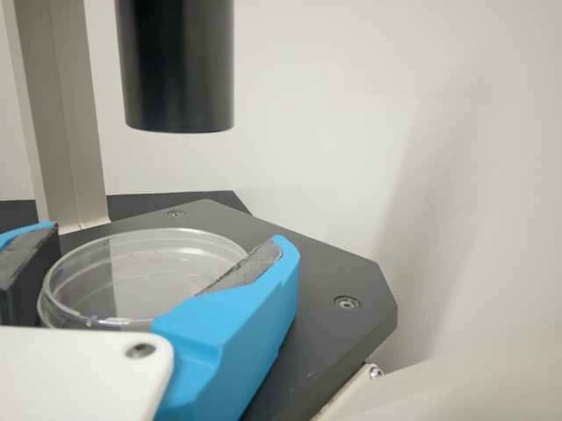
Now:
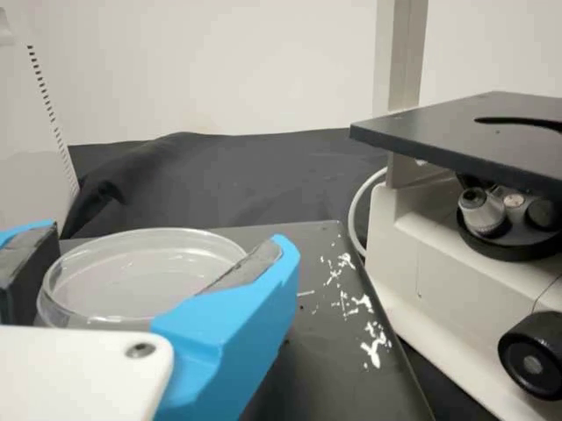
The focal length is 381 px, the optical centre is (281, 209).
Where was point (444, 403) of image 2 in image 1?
out of view
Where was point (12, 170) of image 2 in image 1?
out of view
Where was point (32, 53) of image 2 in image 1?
out of view
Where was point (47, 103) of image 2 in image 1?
out of view
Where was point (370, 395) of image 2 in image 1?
out of view
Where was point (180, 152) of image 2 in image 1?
out of view
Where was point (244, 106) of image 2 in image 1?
out of view
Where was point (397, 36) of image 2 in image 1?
[36, 110]
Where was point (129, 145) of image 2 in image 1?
out of view
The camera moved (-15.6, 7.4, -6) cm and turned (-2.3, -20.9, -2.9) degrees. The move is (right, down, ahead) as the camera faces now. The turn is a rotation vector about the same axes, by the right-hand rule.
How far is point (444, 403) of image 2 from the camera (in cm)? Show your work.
In image 1: out of view, so can't triangulate
Depth by eye ~ 26.4 cm
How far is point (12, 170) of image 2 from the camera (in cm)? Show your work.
In image 1: out of view, so can't triangulate
Depth by eye ~ 42.9 cm
